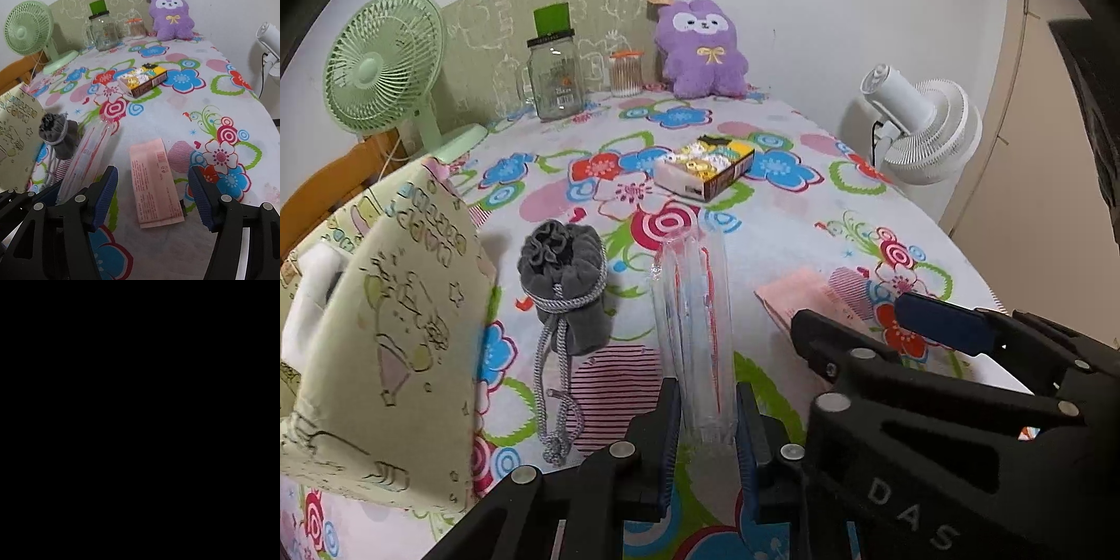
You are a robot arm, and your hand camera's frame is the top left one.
Which of the pink paper packet at (154, 183) and the flowered cloth at (202, 116) is at the greater distance from the camera? Answer in a sentence. -> Between the flowered cloth at (202, 116) and the pink paper packet at (154, 183), the one that lies farther from the camera is the flowered cloth.
From this photo, how wide is the pink paper packet at (154, 183)? Answer in a sentence. -> In reality, the pink paper packet at (154, 183) is 4.1 cm wide.
